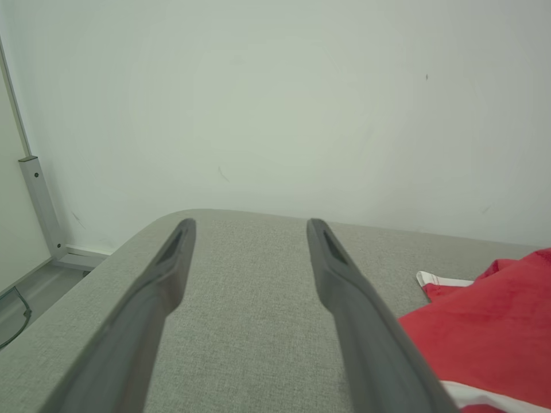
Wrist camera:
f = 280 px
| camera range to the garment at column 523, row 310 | 9.4 in |
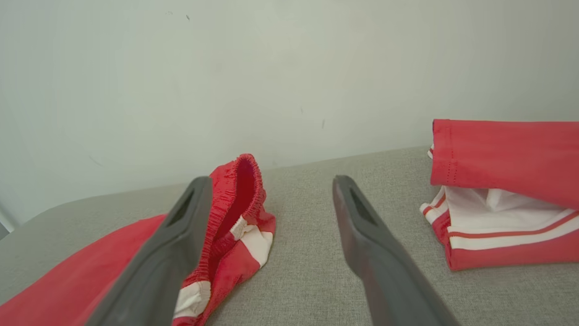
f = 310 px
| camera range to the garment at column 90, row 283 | 10.0 in |
